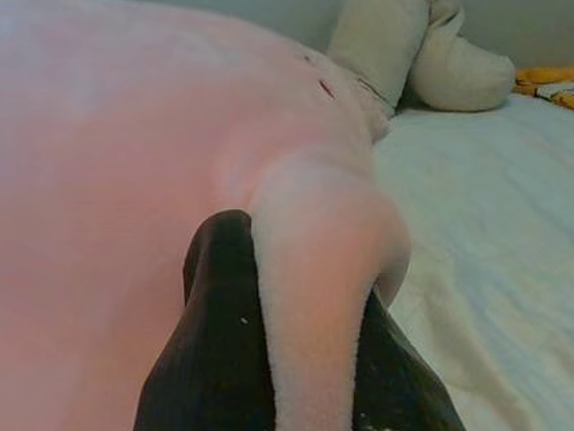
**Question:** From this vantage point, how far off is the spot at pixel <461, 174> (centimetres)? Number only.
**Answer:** 86.9

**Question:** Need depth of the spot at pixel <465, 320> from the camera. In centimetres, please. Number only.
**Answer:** 52.7

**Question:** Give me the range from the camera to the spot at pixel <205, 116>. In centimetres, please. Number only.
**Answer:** 13.8

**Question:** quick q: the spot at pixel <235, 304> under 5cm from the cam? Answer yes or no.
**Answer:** no

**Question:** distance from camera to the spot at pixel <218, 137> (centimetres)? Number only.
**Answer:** 13.2

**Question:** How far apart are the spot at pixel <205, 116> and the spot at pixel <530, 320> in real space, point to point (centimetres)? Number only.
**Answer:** 46.9

